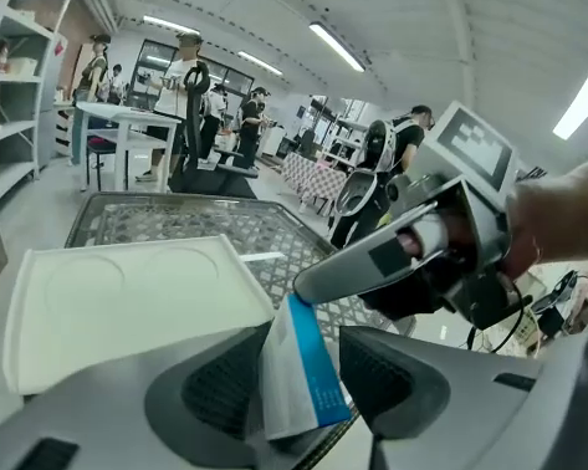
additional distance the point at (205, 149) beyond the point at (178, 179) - 85.5 inches
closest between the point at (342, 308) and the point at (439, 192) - the point at (439, 192)
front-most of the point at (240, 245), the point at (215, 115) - the point at (240, 245)
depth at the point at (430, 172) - 4.5 inches
